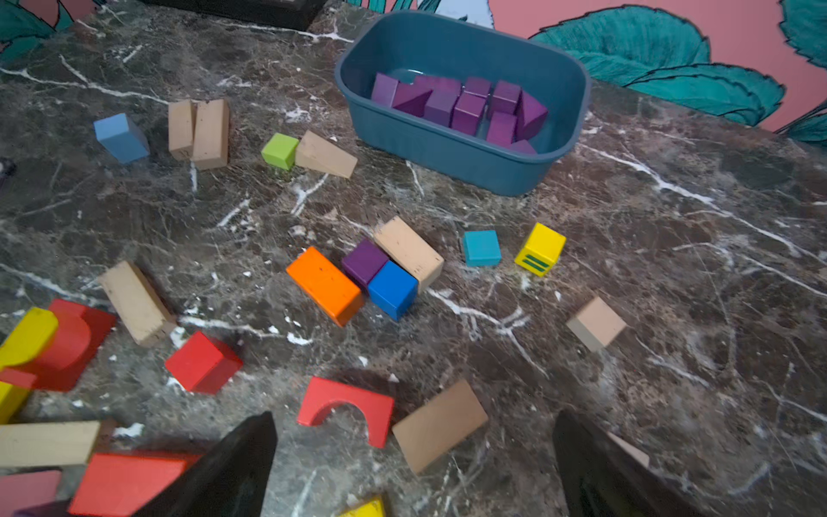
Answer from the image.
From the camera's view, the hand is located, with respect to the red arch, on the right.
Considering only the image's vertical axis, the way the red arch lies from the dark blue storage bin seen at column 447, row 152 is down.
Horizontal direction the dark blue storage bin seen at column 447, row 152 must be moved in the image to align with the gripper: left.
Horizontally, the gripper falls on this side of the loose purple cube seen at column 365, row 263 in the photo: right
The way the dark blue storage bin seen at column 447, row 152 must go, vertically in the frame, to land at the loose purple cube seen at column 365, row 263 is down.
